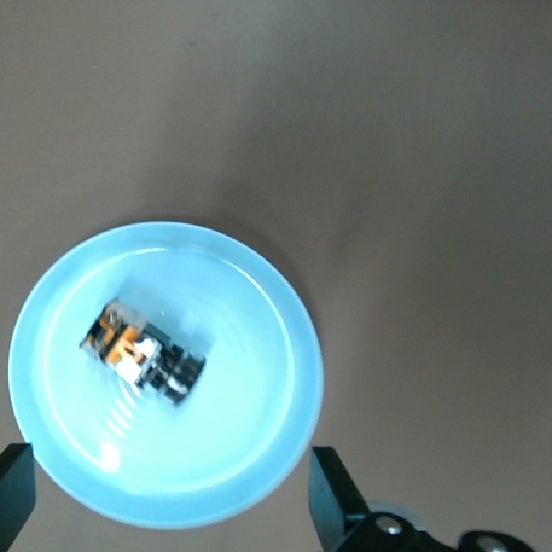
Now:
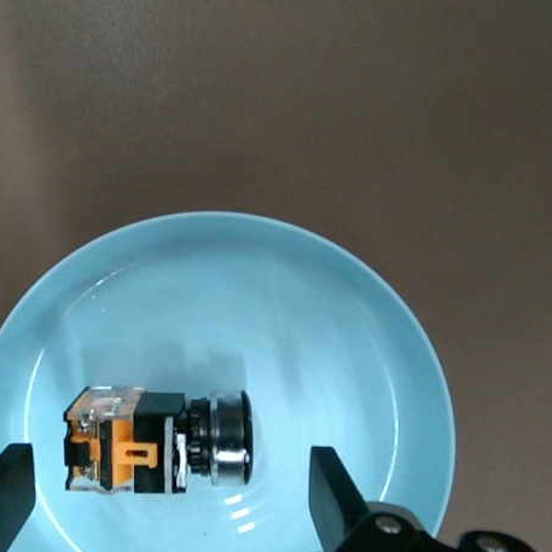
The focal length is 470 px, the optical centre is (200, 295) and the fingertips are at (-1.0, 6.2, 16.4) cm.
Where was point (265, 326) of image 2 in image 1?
[238, 330]
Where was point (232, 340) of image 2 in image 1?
[215, 325]
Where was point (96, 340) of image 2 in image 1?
[137, 276]
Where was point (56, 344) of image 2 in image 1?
[114, 265]
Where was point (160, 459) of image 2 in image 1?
[140, 362]
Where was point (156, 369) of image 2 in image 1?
[163, 314]
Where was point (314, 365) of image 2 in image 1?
[251, 367]
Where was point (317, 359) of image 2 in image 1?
[254, 365]
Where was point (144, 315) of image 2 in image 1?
[175, 280]
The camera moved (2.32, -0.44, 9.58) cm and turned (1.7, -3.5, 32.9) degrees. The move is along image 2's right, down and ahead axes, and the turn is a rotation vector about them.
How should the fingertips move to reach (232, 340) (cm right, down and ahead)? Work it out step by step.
Same point in image 1: (215, 325)
Lens distortion: small
Without the rotation = (215, 325) rotated by (-1.7, 3.5, -32.9) degrees = (260, 317)
Disparity in x = 260 - 232 = 28 px
Pixels from centre = 260 - 200 = 60 px
Depth = (focal length * move right - pixels from centre * move ahead) / disparity = (470 * 2.32 - 60 * 9.58) / 28 = (1090.4 - 574.8) / 28 = 515.6 / 28 = 18.4 cm
Right of the camera = (x - centre x) * depth / focal length = (232 - 200) * 18.4 / 470 = 1.3 cm
Down from the camera = (y - centre y) * depth / focal length = (340 - 295) * 18.4 / 470 = 1.8 cm
Offset = (right, down, depth) - fingertips = (1.3, 1.8, 18.4) - (-1.0, 6.2, 16.4) = (2.3, -4.4, 2.0) cm
Between the fingers? no
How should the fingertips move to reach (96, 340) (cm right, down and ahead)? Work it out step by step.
Same point in image 1: (137, 276)
Lens distortion: small
Without the rotation = (137, 276) rotated by (-1.7, 3.5, -32.9) degrees = (168, 318)
Disparity in x = 168 - 96 = 72 px
Pixels from centre = 168 - 200 = -32 px
Depth = (focal length * move right - pixels from centre * move ahead) / disparity = (470 * 2.32 - (-32) * 9.58) / 72 = (1090.4 - (-306.56)) / 72 = 1396.96 / 72 = 19.4 cm
Right of the camera = (x - centre x) * depth / focal length = (96 - 200) * 19.4 / 470 = -4.3 cm
Down from the camera = (y - centre y) * depth / focal length = (340 - 295) * 19.4 / 470 = 1.9 cm
Offset = (right, down, depth) - fingertips = (-4.3, 1.9, 19.4) - (-1.0, 6.2, 16.4) = (-3.3, -4.3, 3.0) cm
Between the fingers? no
